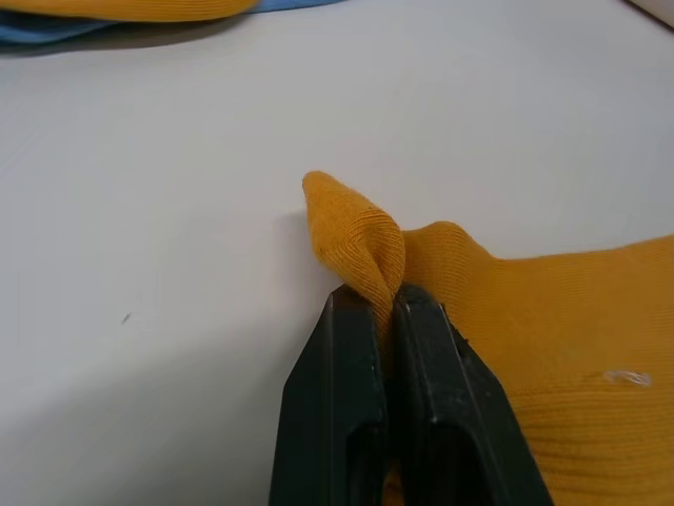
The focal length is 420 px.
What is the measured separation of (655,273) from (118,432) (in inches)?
5.88

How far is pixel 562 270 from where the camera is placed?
11.8 cm

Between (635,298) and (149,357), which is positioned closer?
(149,357)

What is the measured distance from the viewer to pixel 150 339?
0.093 metres

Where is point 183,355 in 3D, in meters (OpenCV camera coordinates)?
(-0.034, 0.023, 0.092)

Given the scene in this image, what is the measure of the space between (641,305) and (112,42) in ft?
0.663

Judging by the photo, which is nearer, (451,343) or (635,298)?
(451,343)

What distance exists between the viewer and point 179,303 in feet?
0.327

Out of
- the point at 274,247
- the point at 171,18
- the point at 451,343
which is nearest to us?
the point at 451,343

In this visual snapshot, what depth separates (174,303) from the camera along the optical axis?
9.9cm

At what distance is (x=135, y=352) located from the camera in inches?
3.58

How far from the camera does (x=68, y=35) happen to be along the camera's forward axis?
0.145m

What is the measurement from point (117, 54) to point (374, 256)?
0.136 meters

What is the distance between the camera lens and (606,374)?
3.76 inches

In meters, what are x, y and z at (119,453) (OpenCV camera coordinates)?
(-0.042, 0.039, 0.079)

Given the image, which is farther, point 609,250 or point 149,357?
point 609,250

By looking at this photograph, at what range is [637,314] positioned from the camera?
11.3 cm

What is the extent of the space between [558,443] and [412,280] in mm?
45

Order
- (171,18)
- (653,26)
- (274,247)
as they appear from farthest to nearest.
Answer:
1. (653,26)
2. (171,18)
3. (274,247)

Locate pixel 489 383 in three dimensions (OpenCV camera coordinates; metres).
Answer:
(0.024, 0.021, 0.065)

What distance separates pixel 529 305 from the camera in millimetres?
108

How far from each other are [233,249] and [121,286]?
1.11 inches

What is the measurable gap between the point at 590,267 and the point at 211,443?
0.366 feet
